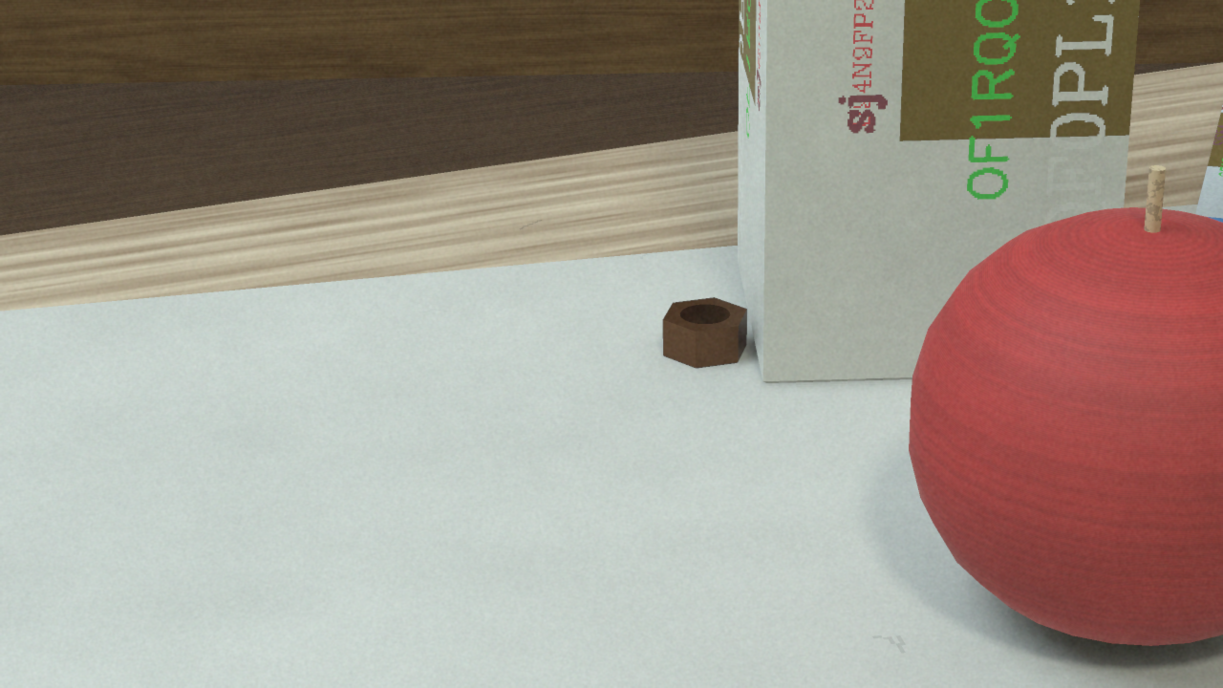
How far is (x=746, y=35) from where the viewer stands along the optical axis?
0.48 metres

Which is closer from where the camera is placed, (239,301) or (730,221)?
(239,301)

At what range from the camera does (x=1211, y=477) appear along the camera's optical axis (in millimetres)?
335

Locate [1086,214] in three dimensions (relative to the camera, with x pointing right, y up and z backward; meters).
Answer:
(0.077, 0.021, -0.369)

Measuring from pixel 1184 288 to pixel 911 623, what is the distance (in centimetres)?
7.5

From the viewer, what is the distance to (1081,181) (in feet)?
1.48

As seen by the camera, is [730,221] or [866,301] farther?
[730,221]

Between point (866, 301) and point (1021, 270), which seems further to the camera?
point (866, 301)

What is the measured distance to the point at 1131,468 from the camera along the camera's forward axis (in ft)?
1.10

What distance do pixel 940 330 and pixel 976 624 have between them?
0.05m

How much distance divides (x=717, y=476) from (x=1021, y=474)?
96 mm

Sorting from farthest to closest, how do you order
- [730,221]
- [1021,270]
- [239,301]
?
1. [730,221]
2. [239,301]
3. [1021,270]

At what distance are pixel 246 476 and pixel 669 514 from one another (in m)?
0.08

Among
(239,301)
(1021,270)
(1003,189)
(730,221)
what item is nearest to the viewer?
(1021,270)

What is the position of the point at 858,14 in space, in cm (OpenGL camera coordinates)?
(4.7, 6.2, -43.5)

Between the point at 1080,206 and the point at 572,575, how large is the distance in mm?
132

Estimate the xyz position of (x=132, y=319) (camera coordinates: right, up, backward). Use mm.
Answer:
(-105, 5, -503)

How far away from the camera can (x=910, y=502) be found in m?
0.42

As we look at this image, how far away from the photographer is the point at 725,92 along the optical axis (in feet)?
10.26

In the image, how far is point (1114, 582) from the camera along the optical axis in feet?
1.13

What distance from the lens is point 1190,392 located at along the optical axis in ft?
1.10

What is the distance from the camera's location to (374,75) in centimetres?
321.1

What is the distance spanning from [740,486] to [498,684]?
0.08 metres
